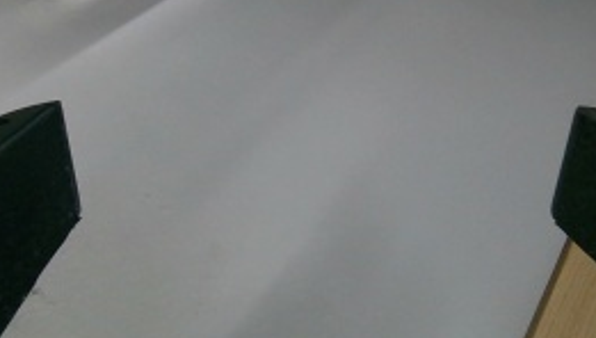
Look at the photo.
Given the surface at (578, 23) and the surface at (110, 325), return the one farther from the camera.
The surface at (578, 23)
How far into the scene is the surface at (489, 243), counting from the camera?
7.2 in
how far away is the surface at (489, 243) from the surface at (409, 92)
3.1 in
Under 5 in from the camera, the surface at (211, 83)?
No
What is the distance between the camera and the surface at (393, 83)?
9.2 in
In the actual world, the surface at (110, 325) is how far from the surface at (578, 23)?
10.8 in
Estimate the real-world distance between the surface at (211, 83) and the surface at (393, 83).
3.4 in
